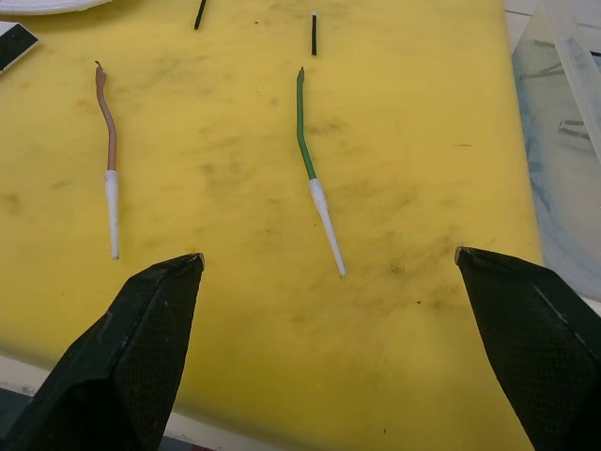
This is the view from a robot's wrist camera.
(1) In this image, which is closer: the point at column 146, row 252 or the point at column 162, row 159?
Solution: the point at column 146, row 252
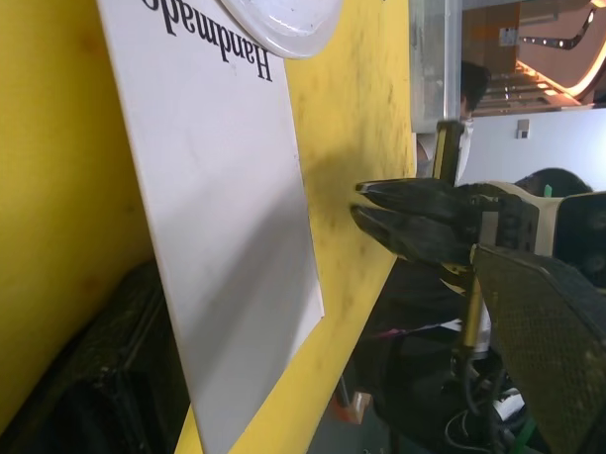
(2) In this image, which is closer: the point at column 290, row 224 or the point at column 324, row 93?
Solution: the point at column 290, row 224
